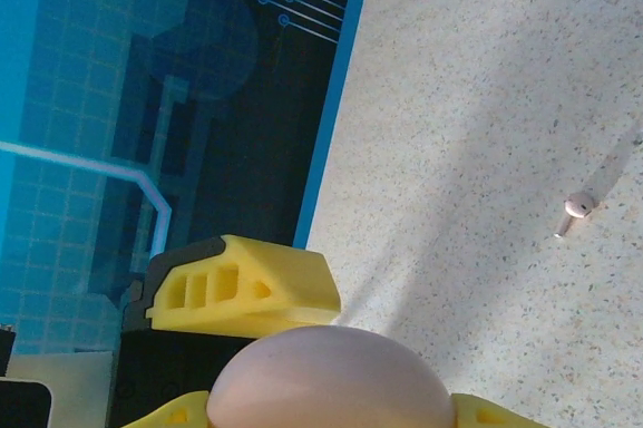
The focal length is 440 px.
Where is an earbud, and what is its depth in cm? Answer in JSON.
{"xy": [578, 205], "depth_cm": 28.4}
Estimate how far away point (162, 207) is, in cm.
66.5
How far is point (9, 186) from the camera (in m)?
0.579
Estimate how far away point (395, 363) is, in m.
0.075
